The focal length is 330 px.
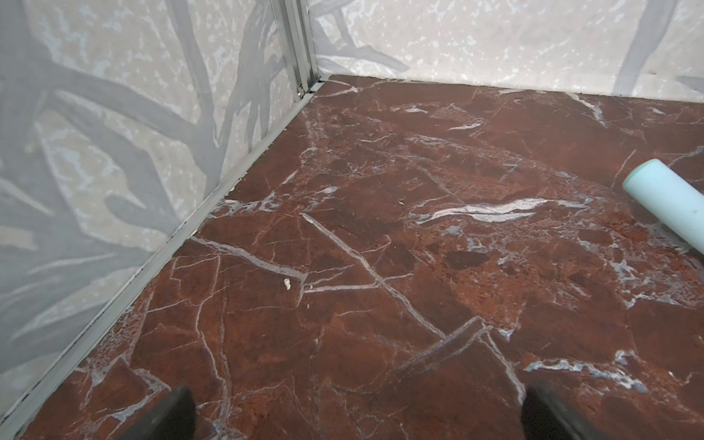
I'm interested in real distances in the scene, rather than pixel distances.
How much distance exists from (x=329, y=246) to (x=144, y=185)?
191mm

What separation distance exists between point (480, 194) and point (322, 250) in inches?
5.20

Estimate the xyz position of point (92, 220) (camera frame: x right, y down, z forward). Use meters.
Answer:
(-0.209, 0.000, 0.276)

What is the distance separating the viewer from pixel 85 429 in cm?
18.4

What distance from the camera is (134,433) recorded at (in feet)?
0.25

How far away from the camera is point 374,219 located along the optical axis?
260mm

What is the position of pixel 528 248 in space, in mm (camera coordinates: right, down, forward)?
(120, 18, 226)

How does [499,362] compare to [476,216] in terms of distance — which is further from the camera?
[476,216]

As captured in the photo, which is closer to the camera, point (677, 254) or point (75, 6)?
point (677, 254)

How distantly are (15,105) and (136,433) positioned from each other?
0.25 m

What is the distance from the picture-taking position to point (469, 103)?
0.35 m

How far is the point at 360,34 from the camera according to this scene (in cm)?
43.4

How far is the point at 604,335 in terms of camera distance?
0.598 ft

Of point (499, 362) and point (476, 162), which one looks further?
point (476, 162)

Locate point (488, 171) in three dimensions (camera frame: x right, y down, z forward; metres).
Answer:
(0.117, -0.039, 0.282)

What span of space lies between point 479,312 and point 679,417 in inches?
3.78

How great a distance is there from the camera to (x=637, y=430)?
0.15 metres

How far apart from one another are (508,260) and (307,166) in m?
0.19

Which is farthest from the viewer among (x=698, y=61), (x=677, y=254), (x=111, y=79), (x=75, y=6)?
(x=698, y=61)

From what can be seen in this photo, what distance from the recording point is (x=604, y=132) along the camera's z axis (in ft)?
0.97

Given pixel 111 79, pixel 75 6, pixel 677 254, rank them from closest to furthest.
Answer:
pixel 677 254 → pixel 75 6 → pixel 111 79

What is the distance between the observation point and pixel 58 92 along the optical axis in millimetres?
239

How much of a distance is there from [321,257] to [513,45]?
0.33m
